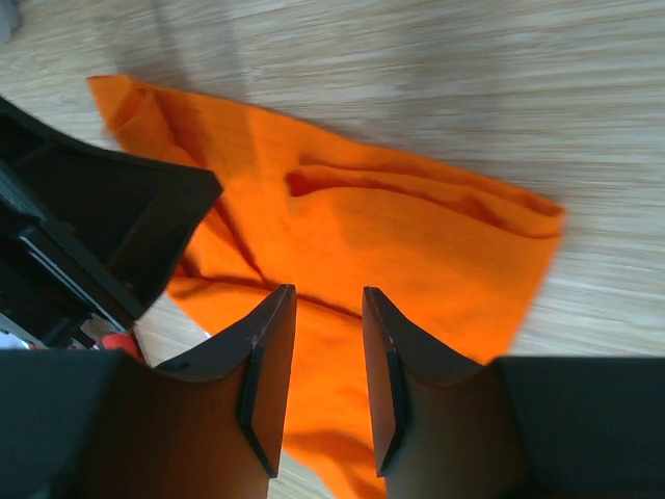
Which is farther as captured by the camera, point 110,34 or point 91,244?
point 110,34

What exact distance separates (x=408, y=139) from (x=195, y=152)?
11.5 cm

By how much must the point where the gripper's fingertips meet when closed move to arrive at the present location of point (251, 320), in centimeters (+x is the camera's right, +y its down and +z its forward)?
(-1.9, 0.1, -4.1)

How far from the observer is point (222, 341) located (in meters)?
0.093

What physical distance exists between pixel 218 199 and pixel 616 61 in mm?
176

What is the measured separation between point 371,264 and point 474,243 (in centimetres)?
4.9

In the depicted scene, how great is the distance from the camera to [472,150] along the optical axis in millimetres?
143

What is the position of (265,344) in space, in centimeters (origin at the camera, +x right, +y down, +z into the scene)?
(-1.5, 2.1, 9.1)

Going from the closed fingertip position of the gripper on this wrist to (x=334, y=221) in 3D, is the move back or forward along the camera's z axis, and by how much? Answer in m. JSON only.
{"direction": "forward", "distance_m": 0.030}

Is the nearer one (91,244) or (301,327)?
(91,244)

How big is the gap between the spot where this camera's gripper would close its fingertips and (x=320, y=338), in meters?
0.073

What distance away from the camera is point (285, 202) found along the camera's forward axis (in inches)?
7.38

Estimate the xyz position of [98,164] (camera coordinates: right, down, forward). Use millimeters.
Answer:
(-82, -29, 141)

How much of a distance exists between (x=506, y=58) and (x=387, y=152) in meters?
0.050

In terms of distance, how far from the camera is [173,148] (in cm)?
21.4

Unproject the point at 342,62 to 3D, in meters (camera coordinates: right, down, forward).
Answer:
(0.003, -0.070, 0.153)

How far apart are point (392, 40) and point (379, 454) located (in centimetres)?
12.9

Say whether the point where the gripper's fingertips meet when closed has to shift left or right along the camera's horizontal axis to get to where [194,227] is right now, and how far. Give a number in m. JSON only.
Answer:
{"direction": "left", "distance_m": 0.059}

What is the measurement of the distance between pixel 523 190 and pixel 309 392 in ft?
0.542

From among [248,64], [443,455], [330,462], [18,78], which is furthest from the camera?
[18,78]

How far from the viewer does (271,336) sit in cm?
9.7

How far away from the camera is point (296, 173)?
17.1 centimetres

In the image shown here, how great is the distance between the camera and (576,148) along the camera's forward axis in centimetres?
12.6

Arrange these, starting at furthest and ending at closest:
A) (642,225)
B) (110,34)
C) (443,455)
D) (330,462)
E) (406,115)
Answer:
(330,462), (110,34), (406,115), (642,225), (443,455)

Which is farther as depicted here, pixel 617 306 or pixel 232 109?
pixel 232 109

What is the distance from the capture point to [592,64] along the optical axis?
115 millimetres

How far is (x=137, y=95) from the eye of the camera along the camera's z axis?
0.206 meters
